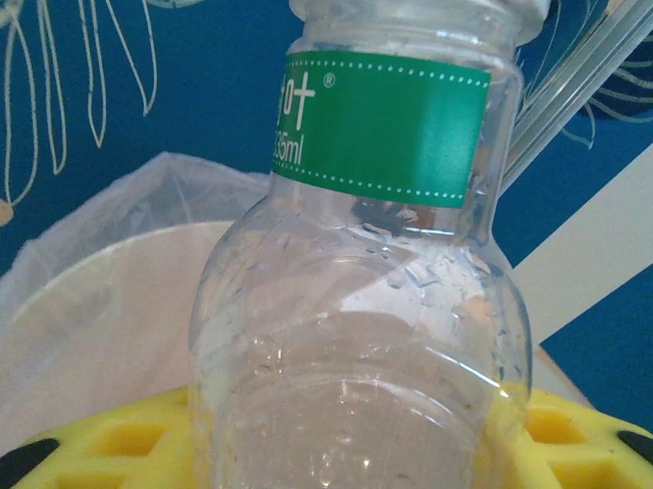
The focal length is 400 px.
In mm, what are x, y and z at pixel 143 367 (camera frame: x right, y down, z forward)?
(-130, 88, 283)

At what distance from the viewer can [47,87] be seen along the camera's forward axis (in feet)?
0.760

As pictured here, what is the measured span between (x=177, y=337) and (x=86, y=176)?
133mm

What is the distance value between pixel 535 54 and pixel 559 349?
420mm

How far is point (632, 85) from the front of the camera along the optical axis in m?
0.505

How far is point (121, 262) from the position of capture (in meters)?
0.200

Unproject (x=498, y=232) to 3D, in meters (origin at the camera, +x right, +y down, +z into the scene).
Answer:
(0.281, -0.018, 0.656)

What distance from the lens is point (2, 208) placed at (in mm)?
272

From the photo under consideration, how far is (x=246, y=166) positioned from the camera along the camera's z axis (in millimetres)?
362

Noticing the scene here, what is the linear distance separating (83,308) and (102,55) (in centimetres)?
14.9

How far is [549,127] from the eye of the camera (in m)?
0.572

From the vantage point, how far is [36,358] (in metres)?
0.176

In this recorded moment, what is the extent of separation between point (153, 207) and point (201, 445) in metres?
0.174

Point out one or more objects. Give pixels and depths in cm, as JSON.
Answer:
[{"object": "green label", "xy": [393, 132], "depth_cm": 7.8}]

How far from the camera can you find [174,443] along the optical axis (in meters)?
0.061

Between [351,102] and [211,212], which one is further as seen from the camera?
[211,212]

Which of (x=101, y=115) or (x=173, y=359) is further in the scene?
(x=173, y=359)
